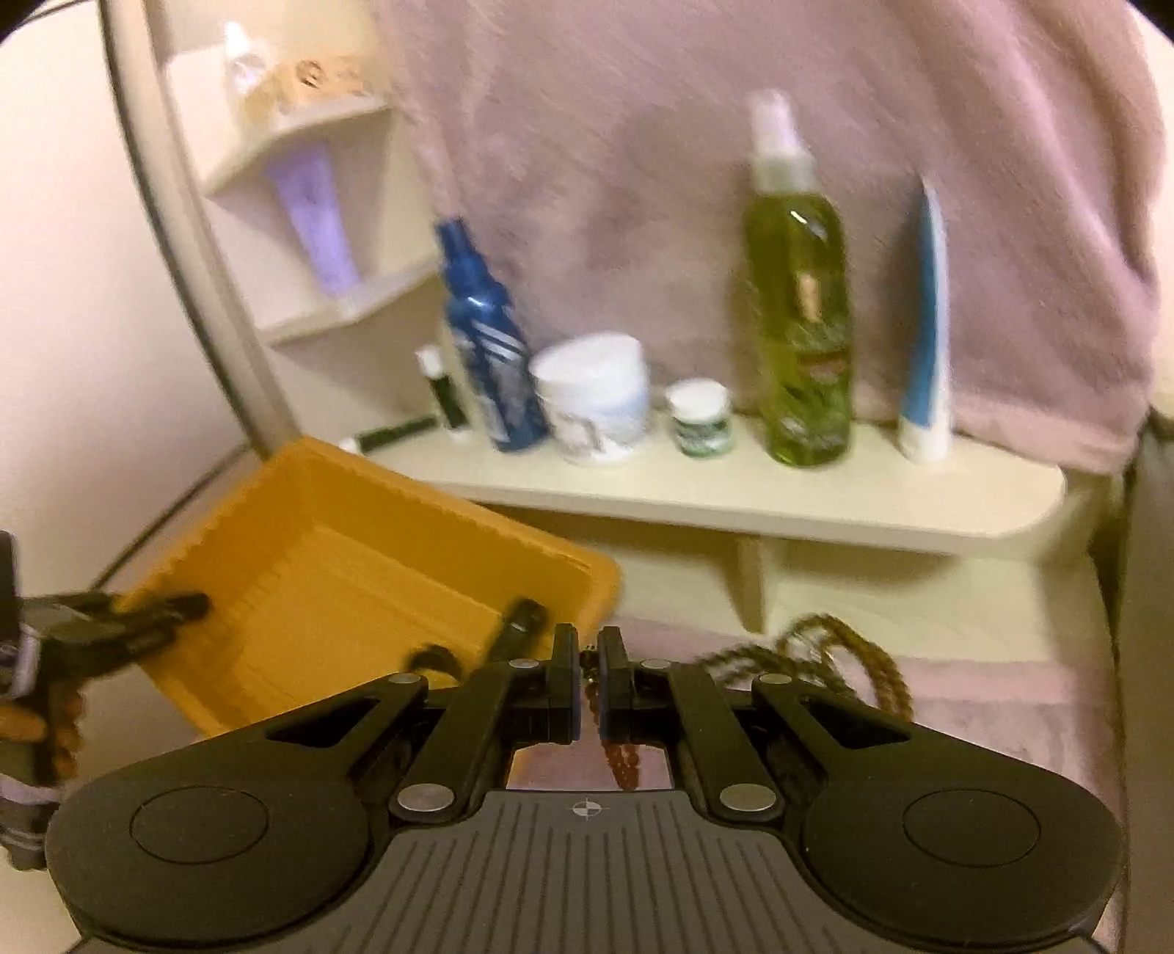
**Suppose the robot is aiming for the blue spray bottle at (x=491, y=346) but is positioned above the green bottle at (x=800, y=310) by mistake. To fix this, should it move right or left?**
left

**If a strip of tape covers one side edge of the picture far enough to hide the blue spray bottle at (x=491, y=346) but not the green bottle at (x=800, y=310), which edge is it on: left or right?**
left

